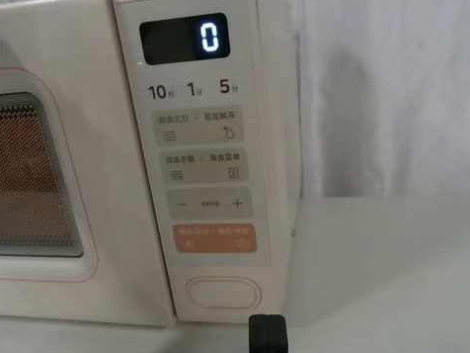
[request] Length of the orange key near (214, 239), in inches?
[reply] I'd guess 2.3 in.
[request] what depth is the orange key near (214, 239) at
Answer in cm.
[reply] 27.2 cm, roughly.
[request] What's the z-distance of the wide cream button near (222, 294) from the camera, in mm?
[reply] Estimated at 290 mm.
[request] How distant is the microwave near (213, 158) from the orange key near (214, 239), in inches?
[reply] 2.3 in
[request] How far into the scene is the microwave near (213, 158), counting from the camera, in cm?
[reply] Roughly 24.8 cm.
